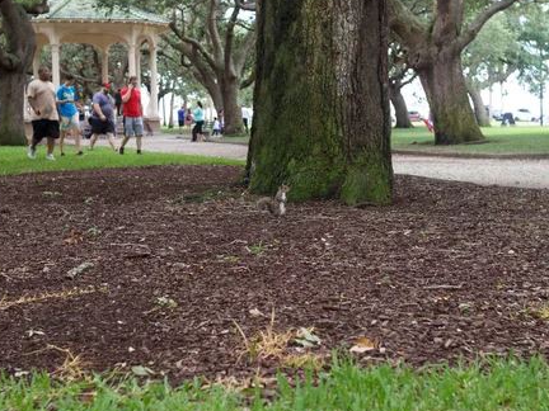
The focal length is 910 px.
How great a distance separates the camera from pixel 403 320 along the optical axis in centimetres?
393

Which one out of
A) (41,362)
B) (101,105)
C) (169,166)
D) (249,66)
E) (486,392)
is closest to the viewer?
(486,392)

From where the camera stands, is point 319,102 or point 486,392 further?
point 319,102

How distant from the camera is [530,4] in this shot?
36.5 metres

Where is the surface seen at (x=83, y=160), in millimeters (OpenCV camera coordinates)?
(-3399, -802, 16188)

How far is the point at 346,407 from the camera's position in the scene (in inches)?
109

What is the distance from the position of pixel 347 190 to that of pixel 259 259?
7.90 feet

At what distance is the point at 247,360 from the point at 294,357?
176 mm

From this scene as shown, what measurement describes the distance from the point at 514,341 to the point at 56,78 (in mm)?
34052

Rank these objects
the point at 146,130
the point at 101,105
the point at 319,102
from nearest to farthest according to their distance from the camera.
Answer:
1. the point at 319,102
2. the point at 101,105
3. the point at 146,130

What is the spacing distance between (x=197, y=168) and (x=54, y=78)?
77.5 ft

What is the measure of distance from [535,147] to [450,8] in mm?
4082

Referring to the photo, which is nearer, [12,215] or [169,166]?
[12,215]

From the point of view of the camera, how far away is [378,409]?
273cm

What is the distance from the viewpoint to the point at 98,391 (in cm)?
303

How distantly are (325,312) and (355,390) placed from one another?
1.16 m

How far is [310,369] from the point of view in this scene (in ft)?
10.1

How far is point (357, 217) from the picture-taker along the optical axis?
6.82m

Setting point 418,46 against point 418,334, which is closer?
point 418,334

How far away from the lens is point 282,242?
19.1 ft

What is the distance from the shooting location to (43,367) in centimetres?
339

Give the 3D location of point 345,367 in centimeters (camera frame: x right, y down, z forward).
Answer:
(24, 55, 310)

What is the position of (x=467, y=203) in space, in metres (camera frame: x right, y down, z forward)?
(1.70, -0.02, 8.01)
